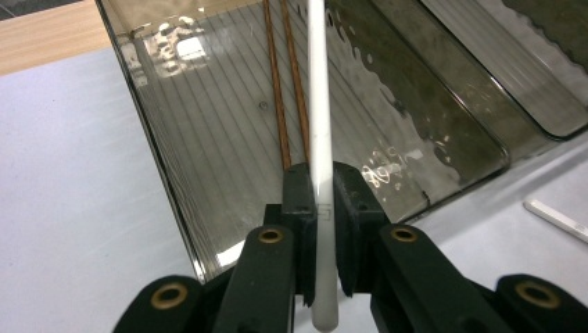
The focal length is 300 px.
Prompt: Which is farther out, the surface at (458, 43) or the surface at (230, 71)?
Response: surface at (230, 71)

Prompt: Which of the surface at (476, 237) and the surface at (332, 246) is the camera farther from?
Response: surface at (476, 237)

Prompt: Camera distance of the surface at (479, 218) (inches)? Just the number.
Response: 8.4

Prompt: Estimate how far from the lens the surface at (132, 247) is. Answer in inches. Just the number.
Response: 7.5

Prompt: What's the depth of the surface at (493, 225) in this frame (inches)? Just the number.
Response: 8.3

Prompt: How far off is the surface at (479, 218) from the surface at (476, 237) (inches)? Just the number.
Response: 0.6

